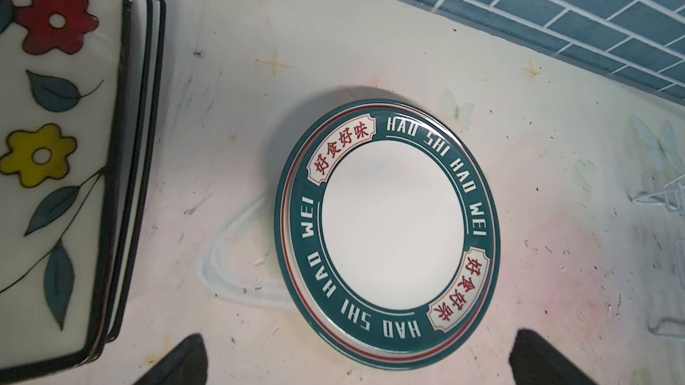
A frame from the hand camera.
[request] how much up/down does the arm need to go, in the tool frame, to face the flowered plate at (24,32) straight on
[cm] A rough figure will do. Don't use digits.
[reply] Seven centimetres up
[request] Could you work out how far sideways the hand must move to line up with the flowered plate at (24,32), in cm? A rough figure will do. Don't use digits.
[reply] Twenty centimetres to the left
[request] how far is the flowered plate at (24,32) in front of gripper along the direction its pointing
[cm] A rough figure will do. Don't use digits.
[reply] Fourteen centimetres
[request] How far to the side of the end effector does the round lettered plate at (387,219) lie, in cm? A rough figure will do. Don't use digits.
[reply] Three centimetres to the right
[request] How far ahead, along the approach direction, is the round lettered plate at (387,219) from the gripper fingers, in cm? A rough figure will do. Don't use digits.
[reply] Seventeen centimetres
